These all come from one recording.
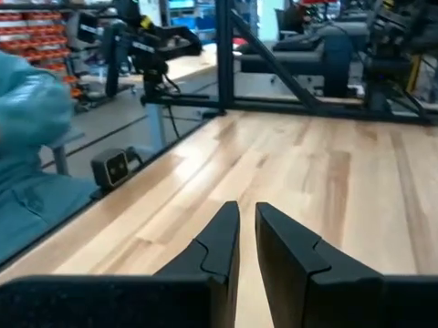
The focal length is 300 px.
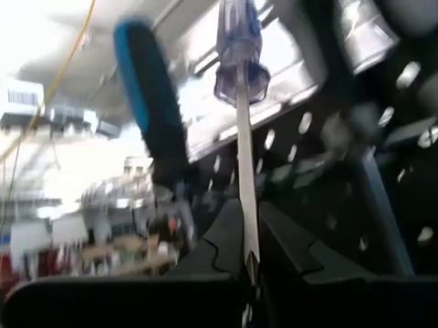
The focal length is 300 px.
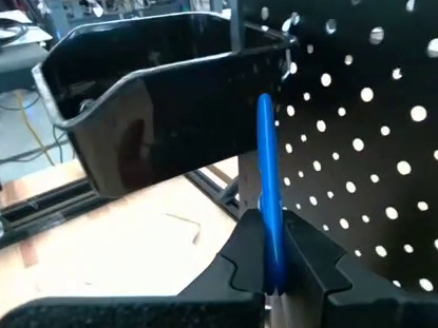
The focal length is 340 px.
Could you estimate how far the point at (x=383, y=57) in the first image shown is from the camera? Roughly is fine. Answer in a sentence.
The camera is separated from the point at (x=383, y=57) in the first image shown by 593 mm.
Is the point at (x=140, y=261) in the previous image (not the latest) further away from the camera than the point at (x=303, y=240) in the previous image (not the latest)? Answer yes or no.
yes
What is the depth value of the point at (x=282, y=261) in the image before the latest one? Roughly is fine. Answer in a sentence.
The point at (x=282, y=261) in the image before the latest one lies at roughly 73 mm from the camera.
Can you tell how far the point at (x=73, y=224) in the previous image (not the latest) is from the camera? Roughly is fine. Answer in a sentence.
Relative to the camera, the point at (x=73, y=224) in the previous image (not the latest) sits at a depth of 2442 mm.
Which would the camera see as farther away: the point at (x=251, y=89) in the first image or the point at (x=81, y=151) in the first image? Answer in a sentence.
Given the point at (x=251, y=89) in the first image and the point at (x=81, y=151) in the first image, the farther one from the lens is the point at (x=81, y=151) in the first image.
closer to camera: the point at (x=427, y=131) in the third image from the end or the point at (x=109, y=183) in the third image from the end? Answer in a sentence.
Of the point at (x=427, y=131) in the third image from the end and the point at (x=109, y=183) in the third image from the end, nearest the camera position is the point at (x=109, y=183) in the third image from the end.
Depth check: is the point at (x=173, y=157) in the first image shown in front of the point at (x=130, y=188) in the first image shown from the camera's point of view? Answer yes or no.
no
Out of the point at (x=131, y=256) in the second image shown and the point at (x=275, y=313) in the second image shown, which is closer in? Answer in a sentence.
Of the point at (x=131, y=256) in the second image shown and the point at (x=275, y=313) in the second image shown, the one in front from the camera's view is the point at (x=275, y=313) in the second image shown.
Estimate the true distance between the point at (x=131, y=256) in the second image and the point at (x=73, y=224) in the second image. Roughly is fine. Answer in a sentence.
The distance separating the point at (x=131, y=256) in the second image and the point at (x=73, y=224) in the second image is roughly 577 mm.
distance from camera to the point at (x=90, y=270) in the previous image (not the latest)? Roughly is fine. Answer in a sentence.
The z-distance from the camera to the point at (x=90, y=270) in the previous image (not the latest) is 2422 mm.
